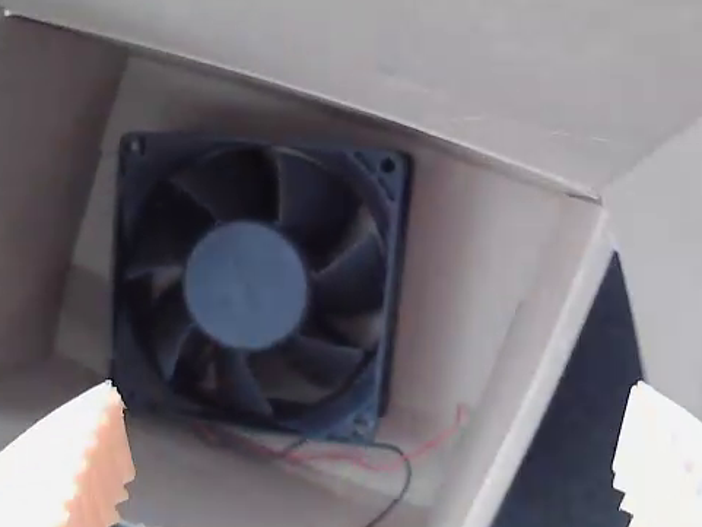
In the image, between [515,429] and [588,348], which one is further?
[588,348]

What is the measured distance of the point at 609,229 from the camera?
0.580 ft

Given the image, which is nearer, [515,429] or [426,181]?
[515,429]

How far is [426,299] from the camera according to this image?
0.272m

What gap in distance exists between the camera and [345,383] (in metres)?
0.262

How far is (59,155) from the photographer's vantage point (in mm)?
260

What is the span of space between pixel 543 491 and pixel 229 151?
0.529 feet

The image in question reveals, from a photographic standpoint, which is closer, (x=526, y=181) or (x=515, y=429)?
(x=515, y=429)

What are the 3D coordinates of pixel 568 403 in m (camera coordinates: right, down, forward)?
(0.076, 0.049, 0.270)

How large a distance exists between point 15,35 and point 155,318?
111 millimetres

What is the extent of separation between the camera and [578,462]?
0.271 m

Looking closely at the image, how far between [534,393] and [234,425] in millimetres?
119

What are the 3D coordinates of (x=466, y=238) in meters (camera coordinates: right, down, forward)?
(0.038, -0.008, 0.267)

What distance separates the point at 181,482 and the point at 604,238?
0.491ft

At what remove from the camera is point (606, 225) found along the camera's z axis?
0.177 metres

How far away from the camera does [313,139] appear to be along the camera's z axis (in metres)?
0.272

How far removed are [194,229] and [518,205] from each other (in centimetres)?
10.8

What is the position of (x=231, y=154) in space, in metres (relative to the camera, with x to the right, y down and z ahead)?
(-0.038, -0.035, 0.250)

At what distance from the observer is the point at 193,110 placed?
0.279 metres

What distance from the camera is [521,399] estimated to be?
188 millimetres

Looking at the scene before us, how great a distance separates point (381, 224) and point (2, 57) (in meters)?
0.129
